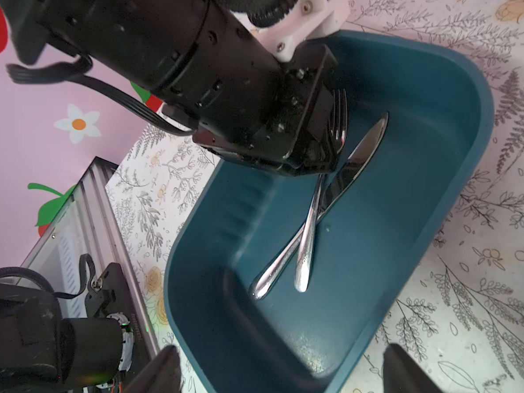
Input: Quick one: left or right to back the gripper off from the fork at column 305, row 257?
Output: left
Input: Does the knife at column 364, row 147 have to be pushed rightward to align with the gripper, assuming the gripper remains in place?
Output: no
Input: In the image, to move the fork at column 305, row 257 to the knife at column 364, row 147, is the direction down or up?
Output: up
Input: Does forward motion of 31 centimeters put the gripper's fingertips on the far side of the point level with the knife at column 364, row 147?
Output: yes
